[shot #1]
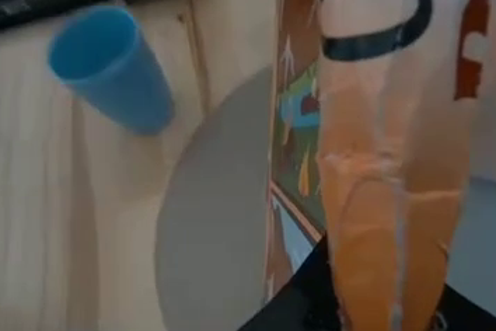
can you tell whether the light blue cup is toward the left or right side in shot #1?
left
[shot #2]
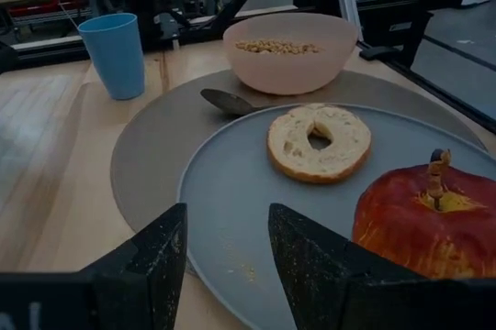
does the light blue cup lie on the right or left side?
left
